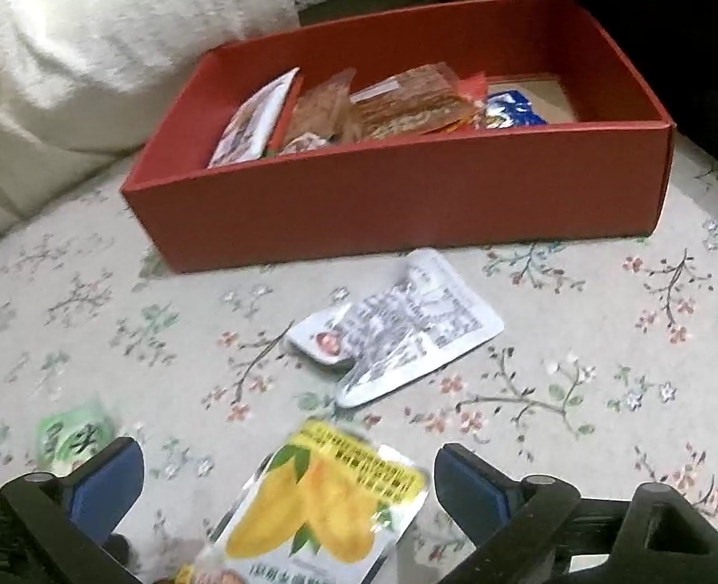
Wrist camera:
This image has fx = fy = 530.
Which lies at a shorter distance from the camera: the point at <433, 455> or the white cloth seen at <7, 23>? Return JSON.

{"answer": "point at <433, 455>"}

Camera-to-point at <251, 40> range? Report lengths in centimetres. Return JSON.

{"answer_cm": 37.9}

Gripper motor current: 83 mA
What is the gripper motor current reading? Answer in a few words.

83 mA

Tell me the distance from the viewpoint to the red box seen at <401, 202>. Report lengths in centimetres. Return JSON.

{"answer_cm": 26.3}

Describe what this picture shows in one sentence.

A gripper is held over a floral fabric surface where three loose packets lie in front of an open red box with more packets inside.

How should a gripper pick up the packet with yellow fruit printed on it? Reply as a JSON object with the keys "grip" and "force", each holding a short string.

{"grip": "pinch the packet by opposite edges", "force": "gentle, to avoid tearing or crushing it"}

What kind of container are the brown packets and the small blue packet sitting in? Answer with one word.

Box

